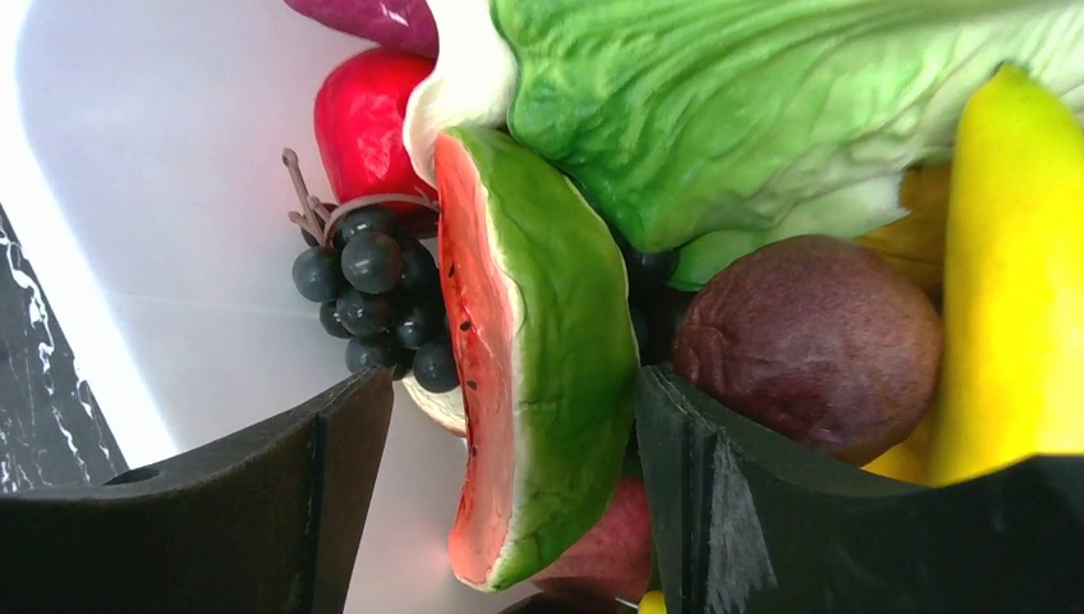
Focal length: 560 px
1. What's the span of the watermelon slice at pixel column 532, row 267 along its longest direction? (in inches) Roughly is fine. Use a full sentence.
Physically, the watermelon slice at pixel column 532, row 267 is about 4 inches in length.
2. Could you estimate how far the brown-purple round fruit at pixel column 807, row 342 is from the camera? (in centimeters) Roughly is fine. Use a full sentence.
The brown-purple round fruit at pixel column 807, row 342 lies at roughly 11 centimeters from the camera.
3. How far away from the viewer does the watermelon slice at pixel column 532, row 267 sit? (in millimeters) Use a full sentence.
From the viewpoint of this photo, the watermelon slice at pixel column 532, row 267 is 131 millimeters away.
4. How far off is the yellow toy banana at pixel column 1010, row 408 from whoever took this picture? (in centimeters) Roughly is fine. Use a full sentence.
Seen from the camera, the yellow toy banana at pixel column 1010, row 408 lies at a depth of 10 centimeters.
